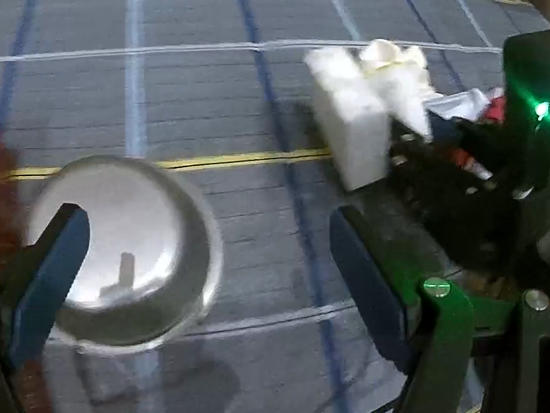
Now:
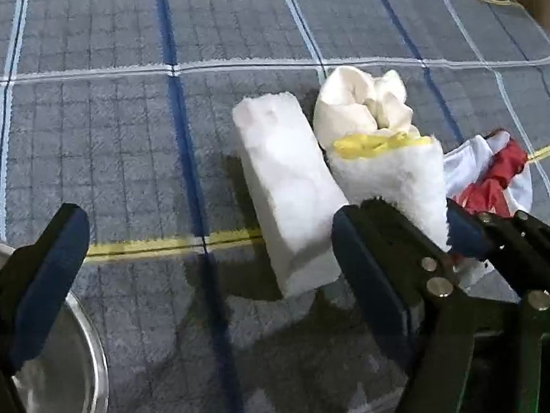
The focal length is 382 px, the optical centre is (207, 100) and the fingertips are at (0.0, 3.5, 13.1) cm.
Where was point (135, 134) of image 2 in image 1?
[231, 87]
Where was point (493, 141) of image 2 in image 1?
[489, 94]
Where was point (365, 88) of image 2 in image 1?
[394, 53]
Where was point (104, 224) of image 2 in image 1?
[214, 144]
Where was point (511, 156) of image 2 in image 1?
[503, 103]
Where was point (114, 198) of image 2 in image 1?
[219, 128]
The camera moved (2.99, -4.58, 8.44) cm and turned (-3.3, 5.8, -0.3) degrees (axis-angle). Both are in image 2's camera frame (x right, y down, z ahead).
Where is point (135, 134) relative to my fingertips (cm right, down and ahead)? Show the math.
In image 1: (231, 87)
Lens distortion: small
Without the rotation = (231, 87) rotated by (3.3, -5.8, 0.3) degrees = (192, 65)
Parallax in y = 65 − 134 = -69 px
Pixels from centre = 65 − 100 = -35 px
Depth = (focal length × move down − pixels from centre × move ahead) ÷ parallax = (382 × (-4.58) − (-35) × 8.44) ÷ (-69) = (-1749.56 − (-295.4)) ÷ (-69) = -1454.16 ÷ (-69) = 21.1 cm
Right of the camera = (x − centre x) × depth ÷ focal length = (135 − 207) × 21.1 ÷ 382 = -4.0 cm
Down from the camera = (y − centre y) × depth ÷ focal length = (134 − 100) × 21.1 ÷ 382 = 1.9 cm
Offset = (right, down, depth) − fingertips = (-4.0, 1.9, 21.1) − (0.0, 3.5, 13.1) = (-4.0, -1.6, 8.0) cm
Would closing now pinch that exact spot? no
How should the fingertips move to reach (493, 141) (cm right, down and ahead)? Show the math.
In image 1: (489, 94)
Lens distortion: too large to triangulate
Estimated depth ≈ 19.3 cm
Right of the camera ≈ 18.2 cm
Down from the camera ≈ 2.6 cm
Offset = (right, down, depth) − fingertips = (18.2, 2.6, 19.3) − (0.0, 3.5, 13.1) = (18.2, -0.9, 6.2) cm
Would closing now pinch that exact spot? no
